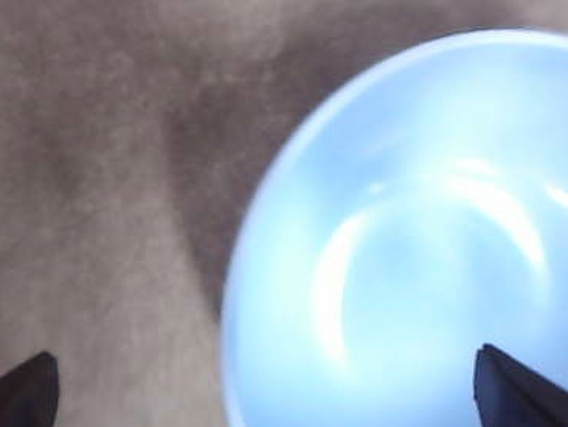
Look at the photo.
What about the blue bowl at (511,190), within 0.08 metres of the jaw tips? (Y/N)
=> N
